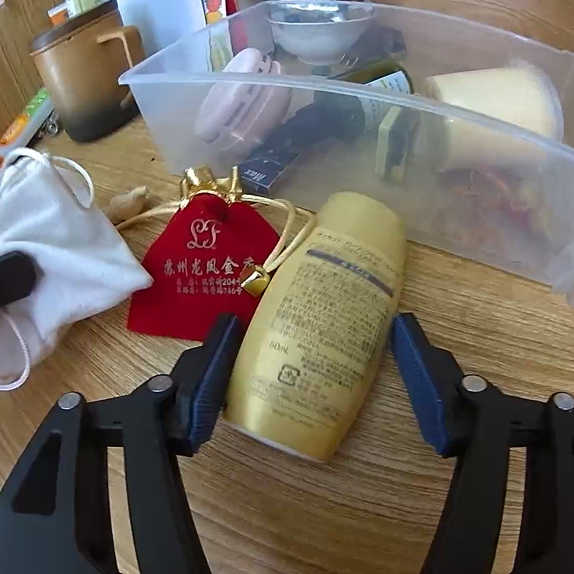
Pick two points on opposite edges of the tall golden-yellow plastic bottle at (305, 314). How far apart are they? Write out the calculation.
Real size ~ 4.4 cm
Opposite edges: (263, 295), (382, 350)
Size in the image = sqrt((382 - 263)**2 + (350 - 295)**2) = 131 px
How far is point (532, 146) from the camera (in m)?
0.082
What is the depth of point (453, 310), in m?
0.128
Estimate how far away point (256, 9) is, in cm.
20.9
